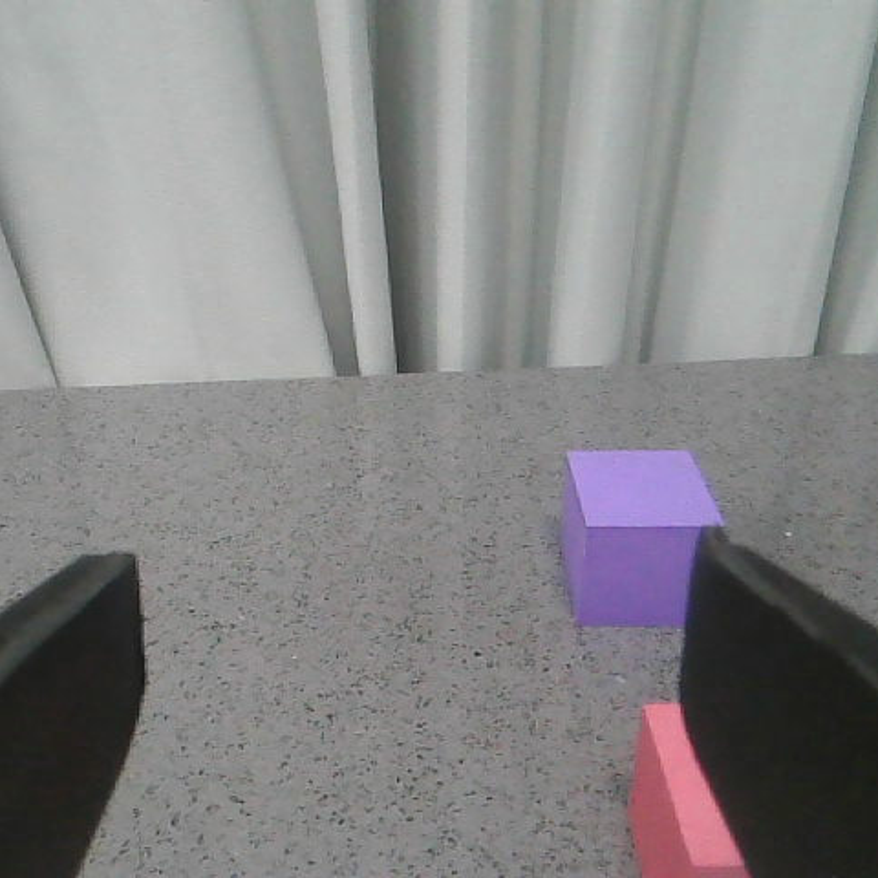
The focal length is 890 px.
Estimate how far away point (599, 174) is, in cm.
58.9
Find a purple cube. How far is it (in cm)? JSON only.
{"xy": [637, 507], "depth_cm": 40.6}
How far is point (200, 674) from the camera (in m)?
0.41
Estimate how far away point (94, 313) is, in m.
0.63
